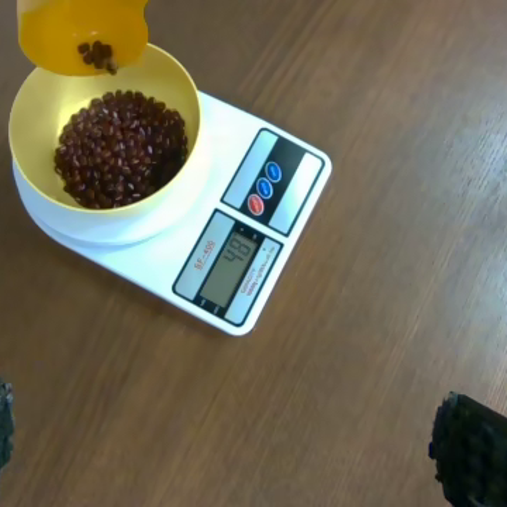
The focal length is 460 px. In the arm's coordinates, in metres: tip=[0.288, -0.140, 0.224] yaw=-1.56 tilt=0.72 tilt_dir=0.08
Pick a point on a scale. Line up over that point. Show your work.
Scale: at (209, 265)
Spot straight below the gripper: (246, 388)
Gap right in the picture ≈ -0.026 m
Gap up in the picture ≈ 0.084 m
Picture right, in the arm's axes = (cos(yaw), sin(yaw)) = (cos(-1.56), sin(-1.56)) = (0.011, -1.000)
Picture up, in the arm's axes = (-sin(yaw), cos(yaw)) = (1.000, 0.011)
Move = gap right · picture right + gap up · picture up = -0.026 · (0.011, -1.000) + 0.084 · (1.000, 0.011) = (0.084, 0.027) m
New position = tip + move = (0.288, -0.140) + (0.084, 0.027) = (0.372, -0.113) m
Length of the move = √(0.084² + 0.027²) = 0.088 m
Lined up to begin with (within 0.02 m)? 0.088 ≥ 0.02, so no
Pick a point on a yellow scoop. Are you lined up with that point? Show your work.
Yellow scoop: at (58, 23)
Spot straight below the gripper: (246, 388)
Gap right in the picture ≈ -0.091 m
Gap up in the picture ≈ 0.176 m
Picture right, in the arm's axes = (cos(yaw), sin(yaw)) = (cos(-1.56), sin(-1.56)) = (0.011, -1.000)
Picture up, in the arm's axes = (-sin(yaw), cos(yaw)) = (1.000, 0.011)
Move = gap right · picture right + gap up · picture up = -0.091 · (0.011, -1.000) + 0.176 · (1.000, 0.011) = (0.175, 0.093) m
New position = tip + move = (0.288, -0.140) + (0.175, 0.093) = (0.463, -0.047) m
Length of the move = √(0.175² + 0.093²) = 0.198 m
Lined up (within 0.02 m)? 0.198 ≥ 0.02, so no
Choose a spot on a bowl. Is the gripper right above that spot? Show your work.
Bowl: at (52, 96)
Spot straight below the gripper: (246, 388)
Gap right in the picture ≈ -0.129 m
Gap up in the picture ≈ 0.188 m
Picture right, in the arm's axes = (cos(yaw), sin(yaw)) = (cos(-1.56), sin(-1.56)) = (0.011, -1.000)
Picture up, in the arm's axes = (-sin(yaw), cos(yaw)) = (1.000, 0.011)
Move = gap right · picture right + gap up · picture up = -0.129 · (0.011, -1.000) + 0.188 · (1.000, 0.011) = (0.187, 0.131) m
New position = tip + move = (0.288, -0.140) + (0.187, 0.131) = (0.475, -0.009) m
Length of the move = √(0.187² + 0.131²) = 0.228 m
Lined up (within 0.02 m)? 0.228 ≥ 0.02, so no
